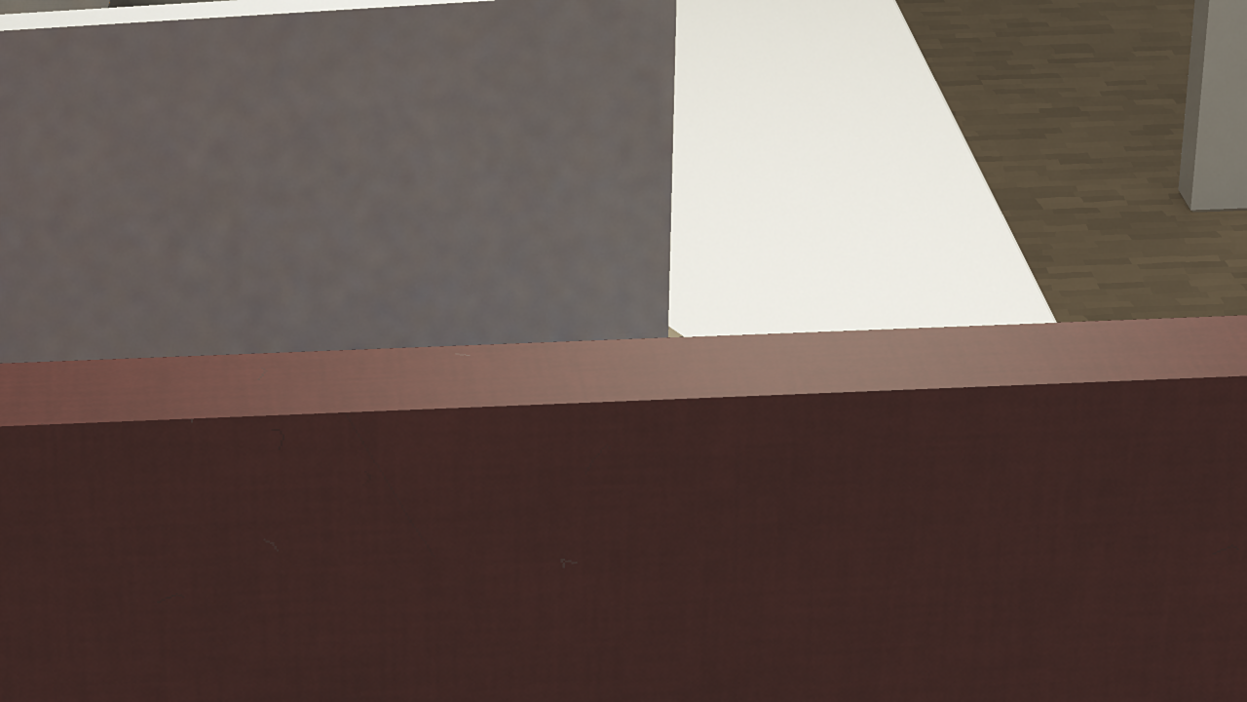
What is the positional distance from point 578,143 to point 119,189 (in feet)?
0.43

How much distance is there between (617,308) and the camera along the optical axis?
1.15 metres

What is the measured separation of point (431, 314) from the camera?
44.75 inches

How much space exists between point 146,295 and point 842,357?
0.56 metres

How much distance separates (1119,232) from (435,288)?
2.16 m

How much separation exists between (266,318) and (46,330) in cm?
6.2

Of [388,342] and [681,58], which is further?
[681,58]

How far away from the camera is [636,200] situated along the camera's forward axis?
3.722 ft

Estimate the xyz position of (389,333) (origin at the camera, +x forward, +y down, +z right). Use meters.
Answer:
(1.137, -0.005, -0.068)

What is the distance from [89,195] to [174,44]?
0.05 meters

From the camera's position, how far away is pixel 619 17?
1108 millimetres

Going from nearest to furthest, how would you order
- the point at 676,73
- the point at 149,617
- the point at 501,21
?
the point at 149,617 < the point at 501,21 < the point at 676,73

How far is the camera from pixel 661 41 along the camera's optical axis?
1.11 m

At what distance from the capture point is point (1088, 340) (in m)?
0.59

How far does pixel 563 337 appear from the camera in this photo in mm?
1149

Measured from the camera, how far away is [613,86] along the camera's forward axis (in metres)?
1.12

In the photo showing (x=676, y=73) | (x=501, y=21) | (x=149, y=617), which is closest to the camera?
(x=149, y=617)

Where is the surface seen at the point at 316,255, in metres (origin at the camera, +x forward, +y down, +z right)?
(1.121, -0.027, -0.087)

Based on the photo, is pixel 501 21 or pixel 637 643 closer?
pixel 637 643

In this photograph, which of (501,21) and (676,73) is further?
(676,73)

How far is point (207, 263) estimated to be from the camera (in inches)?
43.88

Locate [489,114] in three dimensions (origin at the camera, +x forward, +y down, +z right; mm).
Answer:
(1113, -67, -38)
